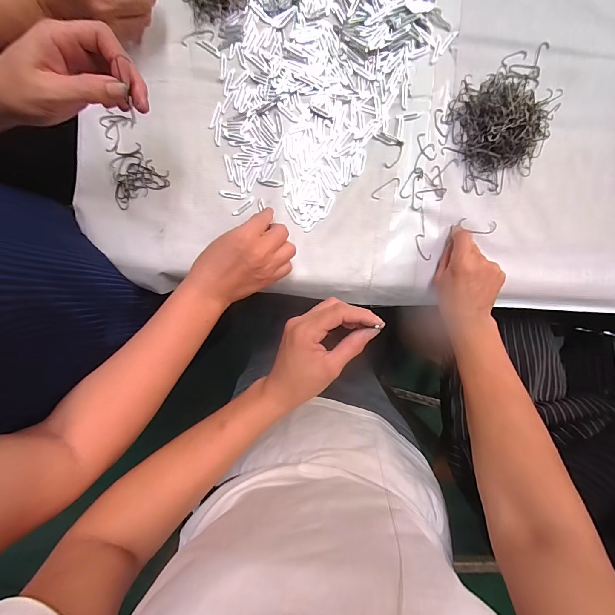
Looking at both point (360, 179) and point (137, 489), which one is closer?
point (137, 489)

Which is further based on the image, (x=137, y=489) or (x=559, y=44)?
(x=559, y=44)

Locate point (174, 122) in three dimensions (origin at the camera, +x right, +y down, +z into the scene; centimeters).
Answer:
(-17.0, -23.7, 42.3)

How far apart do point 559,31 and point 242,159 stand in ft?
1.420

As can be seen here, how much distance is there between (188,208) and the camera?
1.417 ft

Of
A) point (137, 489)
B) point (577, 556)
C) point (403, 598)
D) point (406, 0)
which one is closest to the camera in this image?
point (403, 598)

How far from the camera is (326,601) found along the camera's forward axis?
0.178 meters

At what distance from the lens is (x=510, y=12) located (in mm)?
421

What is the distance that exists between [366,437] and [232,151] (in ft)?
1.291

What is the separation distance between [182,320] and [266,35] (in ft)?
1.229

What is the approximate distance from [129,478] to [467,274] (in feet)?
1.319

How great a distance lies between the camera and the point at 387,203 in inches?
17.00

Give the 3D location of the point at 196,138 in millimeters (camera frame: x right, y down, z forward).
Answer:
(-141, -217, 424)

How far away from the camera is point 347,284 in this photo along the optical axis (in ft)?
1.438

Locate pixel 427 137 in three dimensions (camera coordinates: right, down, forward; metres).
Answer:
(0.155, -0.219, 0.428)

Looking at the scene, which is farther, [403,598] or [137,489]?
[137,489]

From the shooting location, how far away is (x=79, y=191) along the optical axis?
42.7 centimetres

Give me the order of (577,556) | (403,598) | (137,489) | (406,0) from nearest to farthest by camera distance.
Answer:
(403,598) → (577,556) → (137,489) → (406,0)

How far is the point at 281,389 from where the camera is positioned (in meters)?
0.304

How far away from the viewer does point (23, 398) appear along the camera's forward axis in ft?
0.920

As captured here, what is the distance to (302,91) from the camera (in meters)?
0.423

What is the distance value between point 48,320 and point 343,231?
32.8 cm

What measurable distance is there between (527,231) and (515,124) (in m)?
0.132
